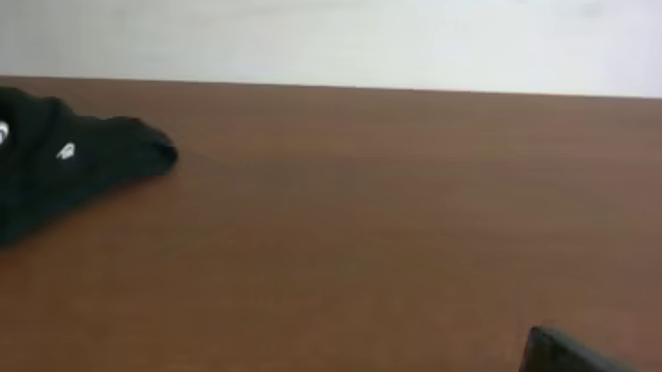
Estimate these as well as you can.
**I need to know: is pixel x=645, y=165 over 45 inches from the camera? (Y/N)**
N

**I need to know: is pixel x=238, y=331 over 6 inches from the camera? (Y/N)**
Y

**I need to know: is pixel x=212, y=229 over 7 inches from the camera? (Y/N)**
Y

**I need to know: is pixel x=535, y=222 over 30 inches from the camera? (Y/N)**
N

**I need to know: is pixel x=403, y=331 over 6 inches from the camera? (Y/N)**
Y

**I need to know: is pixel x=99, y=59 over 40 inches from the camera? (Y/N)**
N

